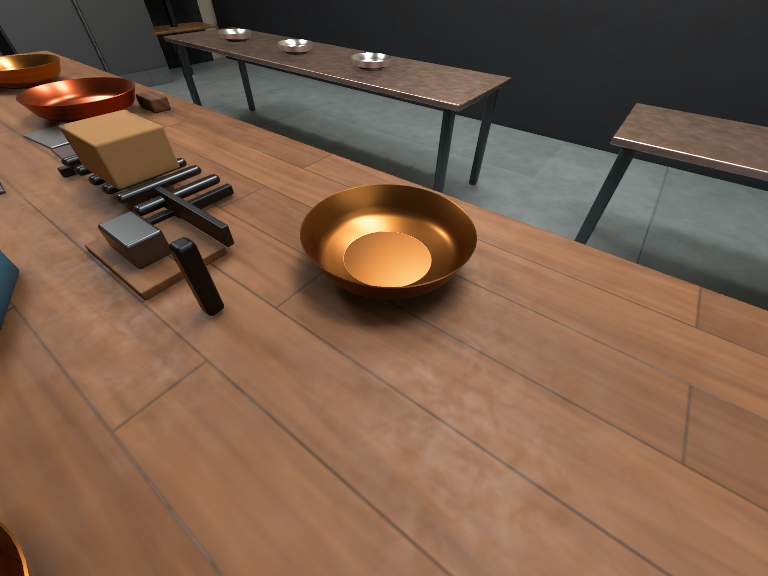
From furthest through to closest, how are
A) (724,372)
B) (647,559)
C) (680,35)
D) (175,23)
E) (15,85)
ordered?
(175,23), (680,35), (15,85), (724,372), (647,559)

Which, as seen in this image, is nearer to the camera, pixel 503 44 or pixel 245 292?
pixel 245 292

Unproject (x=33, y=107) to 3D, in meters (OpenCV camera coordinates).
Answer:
(-0.993, -0.511, 0.956)

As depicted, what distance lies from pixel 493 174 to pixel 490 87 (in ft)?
2.87

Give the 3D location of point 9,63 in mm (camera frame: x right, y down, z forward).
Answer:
(-1512, -906, 1363)

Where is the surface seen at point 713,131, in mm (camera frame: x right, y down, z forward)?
(1460, -693, 1496)

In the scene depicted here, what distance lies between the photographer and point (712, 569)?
1.015 ft

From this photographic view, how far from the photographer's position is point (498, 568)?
0.31 m

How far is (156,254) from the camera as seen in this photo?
56.2 centimetres

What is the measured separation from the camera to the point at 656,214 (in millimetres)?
2345

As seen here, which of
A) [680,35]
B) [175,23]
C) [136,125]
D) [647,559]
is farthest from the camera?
[175,23]

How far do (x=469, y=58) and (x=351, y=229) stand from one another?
3562mm

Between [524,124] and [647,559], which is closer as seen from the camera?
[647,559]

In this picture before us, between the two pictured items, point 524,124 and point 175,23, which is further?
point 175,23

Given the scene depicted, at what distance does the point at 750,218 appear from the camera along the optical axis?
91.76 inches

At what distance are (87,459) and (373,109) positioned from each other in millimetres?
4082

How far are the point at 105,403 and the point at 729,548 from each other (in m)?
0.68

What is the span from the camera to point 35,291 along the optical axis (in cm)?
54.1

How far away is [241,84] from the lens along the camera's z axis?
4.41m

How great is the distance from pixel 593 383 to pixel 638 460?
0.10m

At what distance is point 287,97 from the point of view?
159.55 inches

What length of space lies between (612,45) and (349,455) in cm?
362.7

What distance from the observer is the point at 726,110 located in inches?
98.61
